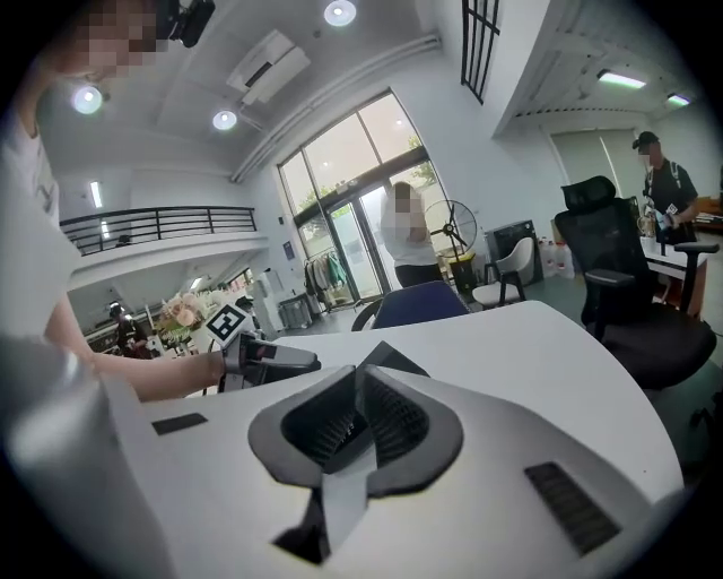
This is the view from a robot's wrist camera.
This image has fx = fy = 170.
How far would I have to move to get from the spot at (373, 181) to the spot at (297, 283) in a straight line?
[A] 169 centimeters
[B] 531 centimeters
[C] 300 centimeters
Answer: C
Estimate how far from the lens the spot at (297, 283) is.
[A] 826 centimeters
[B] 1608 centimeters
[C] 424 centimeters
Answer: C
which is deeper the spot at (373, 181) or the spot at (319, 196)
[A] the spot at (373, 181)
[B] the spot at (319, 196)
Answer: B
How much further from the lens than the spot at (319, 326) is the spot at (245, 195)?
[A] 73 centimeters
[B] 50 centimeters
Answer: A
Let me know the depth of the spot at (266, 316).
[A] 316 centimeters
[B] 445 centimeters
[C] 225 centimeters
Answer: B
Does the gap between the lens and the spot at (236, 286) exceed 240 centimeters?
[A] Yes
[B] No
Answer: A
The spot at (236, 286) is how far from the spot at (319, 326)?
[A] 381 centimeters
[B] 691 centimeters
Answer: A
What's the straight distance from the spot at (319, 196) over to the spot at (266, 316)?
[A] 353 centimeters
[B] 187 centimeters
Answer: A
